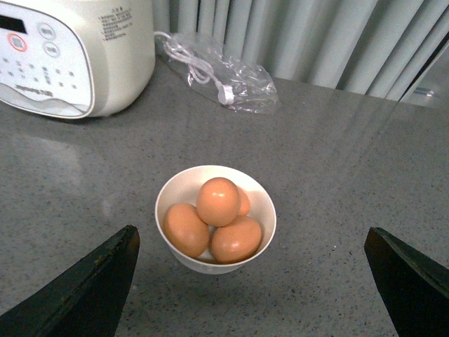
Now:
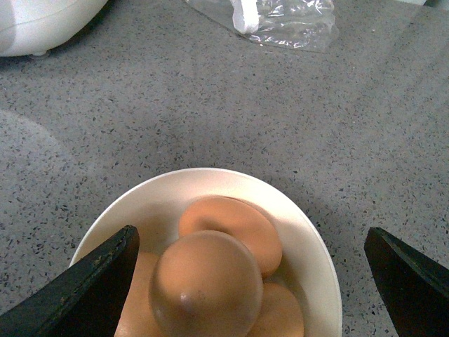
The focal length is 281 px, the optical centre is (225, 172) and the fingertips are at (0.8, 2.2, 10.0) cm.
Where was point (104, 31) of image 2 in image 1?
[142, 103]
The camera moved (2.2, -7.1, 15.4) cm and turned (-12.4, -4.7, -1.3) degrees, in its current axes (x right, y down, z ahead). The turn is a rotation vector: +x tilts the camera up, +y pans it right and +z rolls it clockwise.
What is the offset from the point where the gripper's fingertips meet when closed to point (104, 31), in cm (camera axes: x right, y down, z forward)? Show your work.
Same point in image 1: (142, 103)
Lens distortion: small
With the camera's turn undone = (142, 103) rotated by (12.4, 4.7, 1.3) degrees = (163, 34)
Parallax in x = 163 - 104 = 59 px
Pixels from centre = 163 - 225 = -62 px
Depth = (focal length * move right - pixels from centre * move ahead) / parallax = (281 * 2.2 - (-62) * 15.4) / 59 = (618.2 - (-954.8)) / 59 = 1573 / 59 = 26.7 cm
Right of the camera: about -11.6 cm
Down from the camera: about -13.7 cm
From the fingertips = (right, down, depth) - fingertips = (-11.6, -13.7, 26.7) - (0.8, 2.2, 10.0) = (-12.4, -15.9, 16.7) cm
Between the fingers? no
